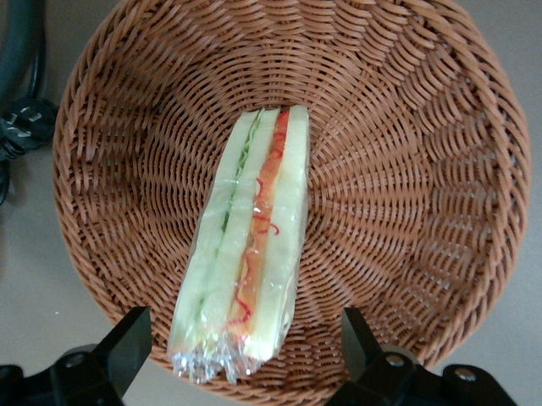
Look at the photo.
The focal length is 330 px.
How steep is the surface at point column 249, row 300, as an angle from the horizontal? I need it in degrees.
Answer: 41
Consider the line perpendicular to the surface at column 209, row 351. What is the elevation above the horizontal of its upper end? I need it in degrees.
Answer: 74
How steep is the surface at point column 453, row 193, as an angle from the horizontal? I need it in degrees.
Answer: 64
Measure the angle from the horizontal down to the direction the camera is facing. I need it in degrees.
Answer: 74
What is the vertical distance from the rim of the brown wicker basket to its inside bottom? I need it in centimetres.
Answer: 4.0
